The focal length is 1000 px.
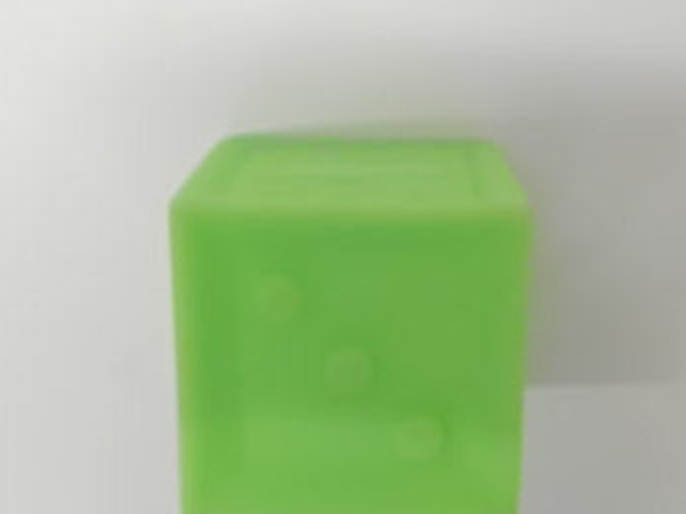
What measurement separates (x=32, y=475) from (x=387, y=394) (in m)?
0.101

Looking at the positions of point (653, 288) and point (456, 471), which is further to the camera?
point (653, 288)

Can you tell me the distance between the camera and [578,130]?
0.194 meters

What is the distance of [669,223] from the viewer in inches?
7.79

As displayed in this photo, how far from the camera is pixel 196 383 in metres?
0.153

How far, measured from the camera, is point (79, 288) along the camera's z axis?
20.6 centimetres

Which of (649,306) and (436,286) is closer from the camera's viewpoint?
(436,286)

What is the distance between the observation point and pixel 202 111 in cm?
19.5

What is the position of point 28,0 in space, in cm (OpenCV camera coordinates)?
(-5.9, -4.8, 19.1)

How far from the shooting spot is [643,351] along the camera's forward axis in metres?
0.205

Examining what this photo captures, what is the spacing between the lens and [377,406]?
15.3 centimetres

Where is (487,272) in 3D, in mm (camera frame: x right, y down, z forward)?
(21, 2, 147)

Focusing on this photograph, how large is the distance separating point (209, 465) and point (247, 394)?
0.013m

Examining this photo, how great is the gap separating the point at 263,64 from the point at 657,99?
76mm

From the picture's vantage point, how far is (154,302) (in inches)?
8.10

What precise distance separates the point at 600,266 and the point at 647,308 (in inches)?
0.53

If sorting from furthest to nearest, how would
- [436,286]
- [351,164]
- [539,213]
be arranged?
1. [539,213]
2. [351,164]
3. [436,286]

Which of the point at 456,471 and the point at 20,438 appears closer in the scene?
the point at 456,471

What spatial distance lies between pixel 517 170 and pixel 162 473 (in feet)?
0.325

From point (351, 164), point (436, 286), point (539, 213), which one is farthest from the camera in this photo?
point (539, 213)

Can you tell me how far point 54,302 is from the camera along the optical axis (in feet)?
0.678

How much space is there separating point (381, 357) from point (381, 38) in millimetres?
69

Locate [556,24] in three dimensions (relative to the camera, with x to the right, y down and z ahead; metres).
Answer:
(0.041, -0.044, 0.189)
